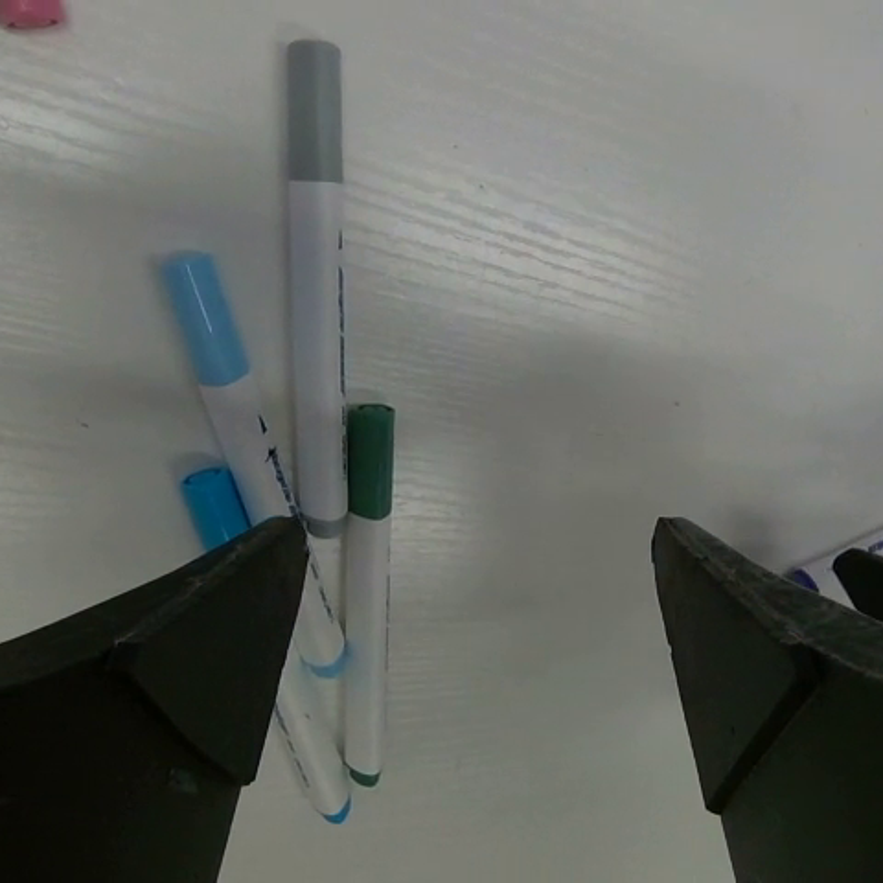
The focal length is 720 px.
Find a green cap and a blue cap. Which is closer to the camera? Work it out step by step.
Green cap: at (372, 422), depth ≈ 19.2 cm
Blue cap: at (192, 275), depth ≈ 16.4 cm
Comparison: 16.4 < 19.2
Answer: blue cap
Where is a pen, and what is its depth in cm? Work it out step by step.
Location: (313, 63)
Endpoints: (313, 41), (321, 537)
Apparent size = √((321 − 313)² + (537 − 41)²) = 496 px
Actual size ≈ 12.2 cm
Distance = focal length × actual size / apparent size = 720 × 12.2 / 496 = 17.7 cm
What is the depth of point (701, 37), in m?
0.208
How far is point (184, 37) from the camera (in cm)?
15.5
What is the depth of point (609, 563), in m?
0.252
